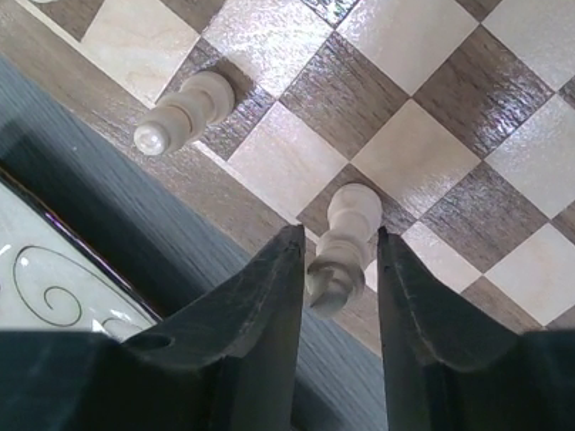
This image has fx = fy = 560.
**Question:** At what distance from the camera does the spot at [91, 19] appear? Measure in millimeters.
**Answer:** Estimated at 181 mm.

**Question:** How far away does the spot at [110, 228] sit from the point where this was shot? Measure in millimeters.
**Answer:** That's 251 mm.

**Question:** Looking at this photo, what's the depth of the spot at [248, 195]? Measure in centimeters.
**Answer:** Approximately 19.7 cm.

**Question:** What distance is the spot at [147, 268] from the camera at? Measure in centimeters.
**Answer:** Looks like 25.6 cm.

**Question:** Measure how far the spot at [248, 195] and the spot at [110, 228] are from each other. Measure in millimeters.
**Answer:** About 83 mm, straight-line.

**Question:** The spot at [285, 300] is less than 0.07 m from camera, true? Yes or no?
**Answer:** no

